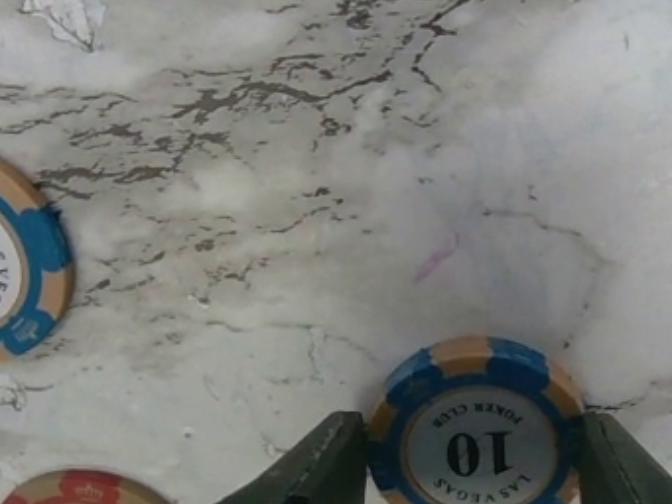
### The spot at (473, 77) — depth?
1) 13 centimetres 2) 6 centimetres 3) 3 centimetres
1

### distance camera the spot at (324, 6)
1) 58 centimetres 2) 13 centimetres 3) 124 centimetres 4) 28 centimetres
2

### Does the spot at (2, 164) fall at a range of less than 20 centimetres from the camera?
1) Yes 2) No
1

